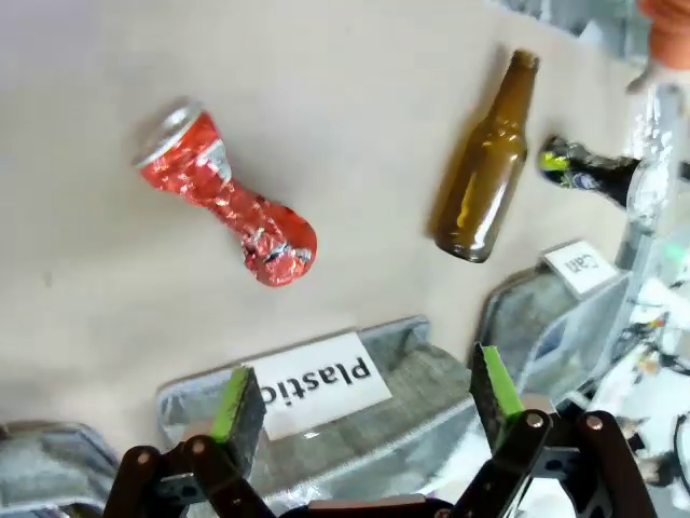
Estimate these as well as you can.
<question>Is distance camera to the crushed red can at (228, 194) smaller than 20 inches?</question>
<answer>yes</answer>
<question>Quick one: the surface at (115, 202) nearer the lens than the surface at (654, 358)?</question>
<answer>yes</answer>
<question>As seen in the photo, which lies farther from the camera: the surface at (390, 468) or the surface at (206, 296)?</question>
<answer>the surface at (390, 468)</answer>
<question>Does the surface at (329, 55) sit beyond the 7 inches mark from the camera?</question>
<answer>yes</answer>
<question>camera to the surface at (235, 111) distance pls</question>
<answer>9 inches</answer>
